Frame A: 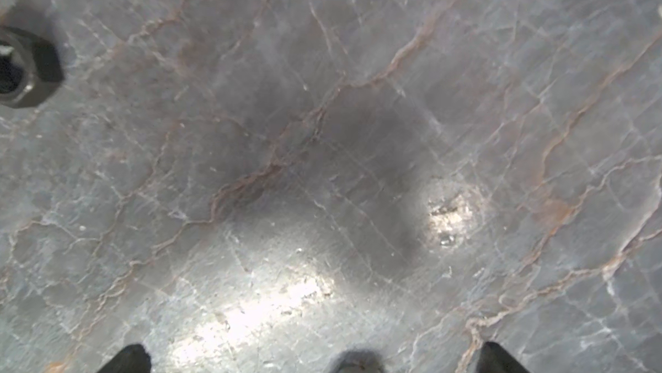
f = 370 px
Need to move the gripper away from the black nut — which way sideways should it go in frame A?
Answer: right
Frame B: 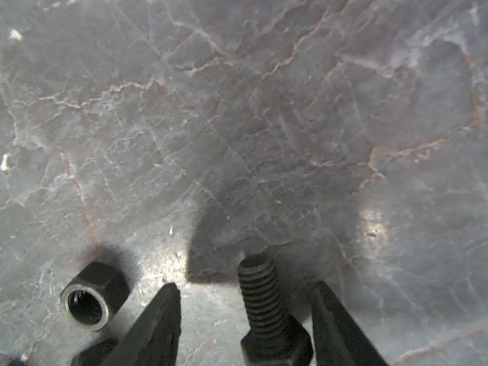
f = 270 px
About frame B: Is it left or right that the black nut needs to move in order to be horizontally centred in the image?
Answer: right
